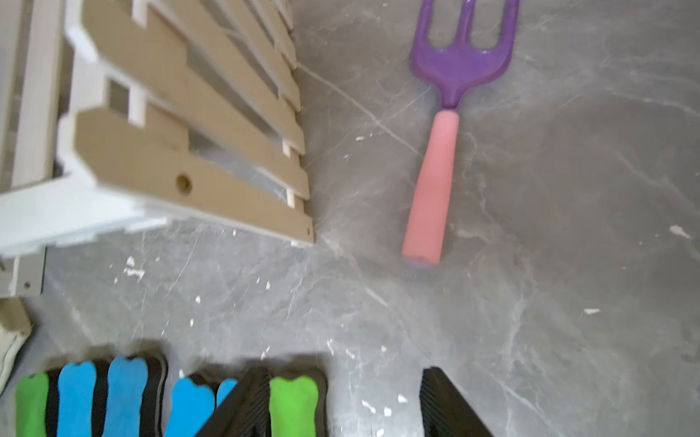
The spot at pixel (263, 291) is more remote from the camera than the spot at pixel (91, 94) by 11cm.
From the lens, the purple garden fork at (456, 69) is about 22cm away.
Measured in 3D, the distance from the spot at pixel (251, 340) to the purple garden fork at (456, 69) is 25cm.
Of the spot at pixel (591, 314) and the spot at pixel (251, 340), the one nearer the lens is the spot at pixel (591, 314).
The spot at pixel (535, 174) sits 21cm from the camera.
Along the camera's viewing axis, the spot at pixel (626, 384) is 18cm out.
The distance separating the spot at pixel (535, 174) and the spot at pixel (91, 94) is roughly 25cm.
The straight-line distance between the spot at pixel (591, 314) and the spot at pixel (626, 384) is 4cm.
